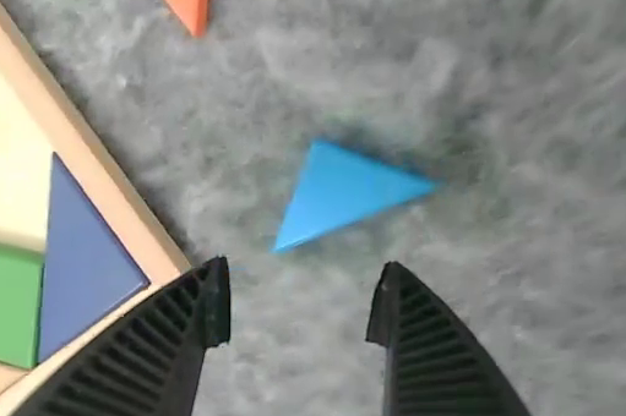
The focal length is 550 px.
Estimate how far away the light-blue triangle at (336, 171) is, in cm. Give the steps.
Real size ≈ 2.4 cm
Edges: (323, 139), (356, 222)
Apparent size = √((356 − 323)² + (222 − 139)²) = 89 px
Depth = focal length × real size ÷ apparent size = 550 × 2.4 ÷ 89 = 14.8 cm
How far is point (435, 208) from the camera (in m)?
0.150
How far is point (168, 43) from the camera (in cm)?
16.0
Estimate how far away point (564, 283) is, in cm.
14.4
